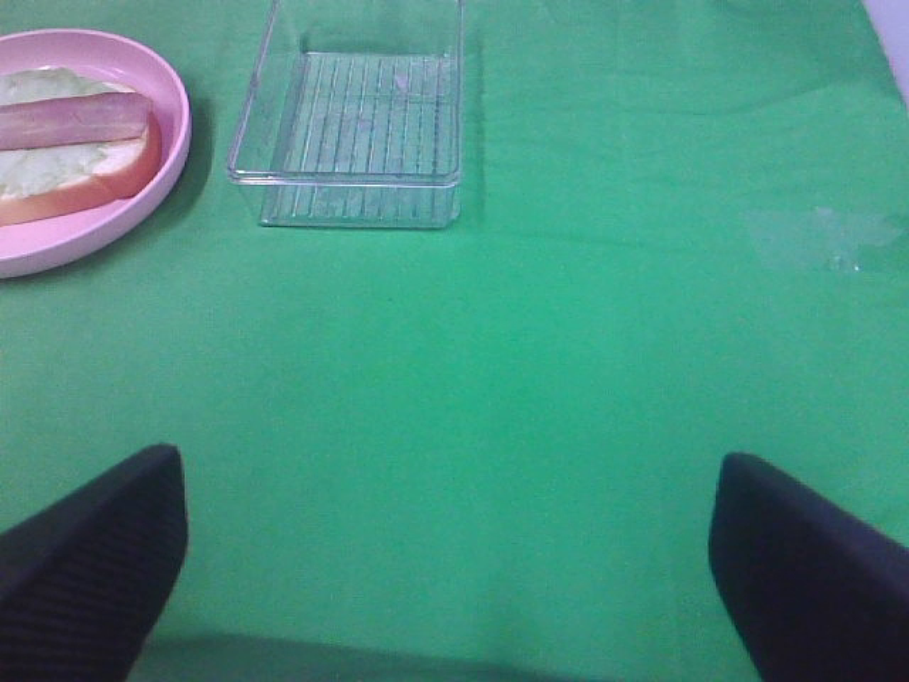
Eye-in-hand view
(1) I'm aiming for the plate at (39, 245): left or right from here? Answer in a sentence.
Solution: The lateral correction needed for the plate at (39, 245) is to the left.
(2) How far is it, along the gripper's heading, from the fingertips to the plate at (39, 245), in inches? No need to be exact. Answer in a sentence.
Solution: Depth-wise, along the approach, the plate at (39, 245) lies in front of the fingers by 12 inches.
